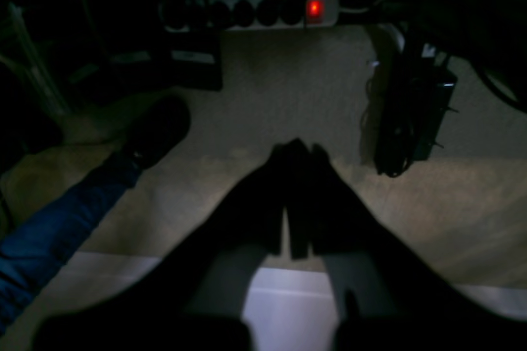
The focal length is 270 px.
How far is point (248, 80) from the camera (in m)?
0.630
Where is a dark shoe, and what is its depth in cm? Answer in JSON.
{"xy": [157, 128], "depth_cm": 63.6}
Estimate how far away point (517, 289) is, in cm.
106.6
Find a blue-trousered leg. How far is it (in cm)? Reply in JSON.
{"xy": [47, 233], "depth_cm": 46.4}
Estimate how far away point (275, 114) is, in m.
0.679
